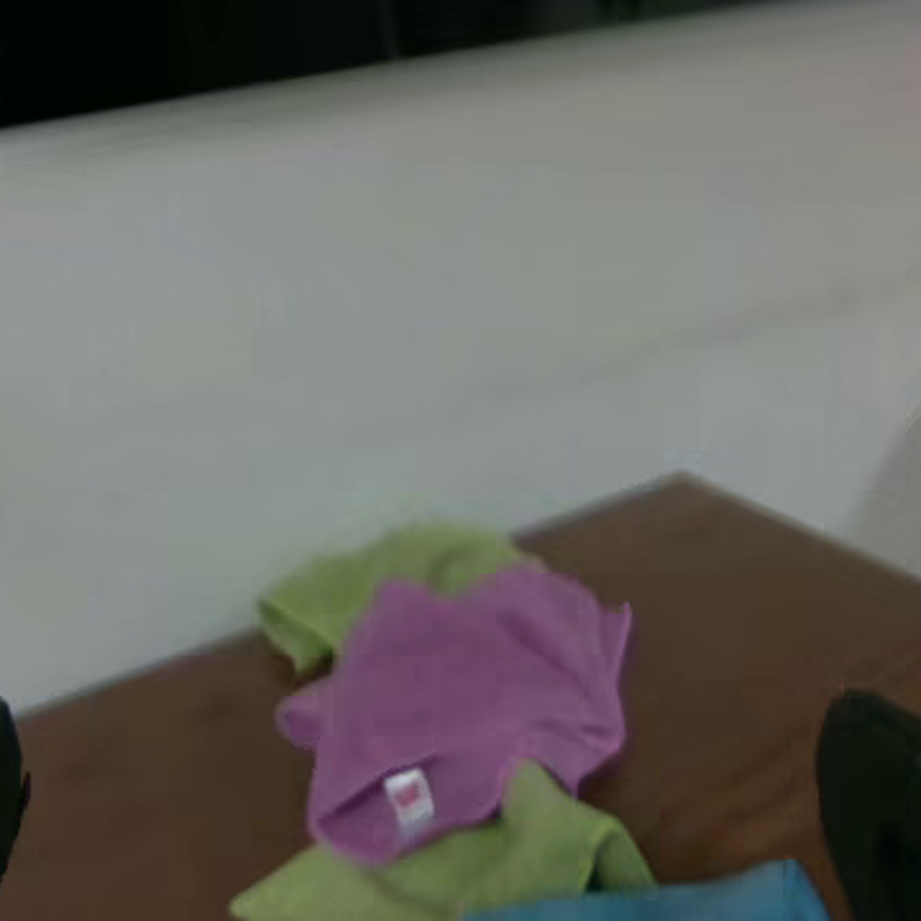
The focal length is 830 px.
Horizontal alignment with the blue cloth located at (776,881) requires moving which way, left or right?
right
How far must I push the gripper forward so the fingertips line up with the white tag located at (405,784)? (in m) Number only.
0.215
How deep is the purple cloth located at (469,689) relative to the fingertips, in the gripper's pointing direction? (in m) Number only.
0.264
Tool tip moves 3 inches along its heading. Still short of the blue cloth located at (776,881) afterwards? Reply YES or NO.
YES
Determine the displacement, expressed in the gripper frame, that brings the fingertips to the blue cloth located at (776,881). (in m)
right by 0.130, then down by 0.186, then forward by 0.132
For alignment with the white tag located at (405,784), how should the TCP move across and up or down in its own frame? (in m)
left by 0.002, then down by 0.227
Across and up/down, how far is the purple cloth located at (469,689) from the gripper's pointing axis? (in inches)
right by 1.2, then down by 8.3
